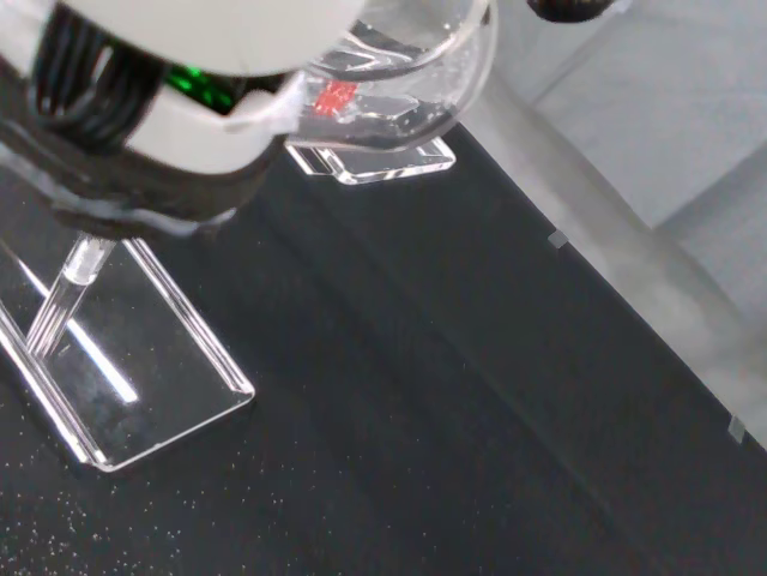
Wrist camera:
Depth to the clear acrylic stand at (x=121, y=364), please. 35.3 cm
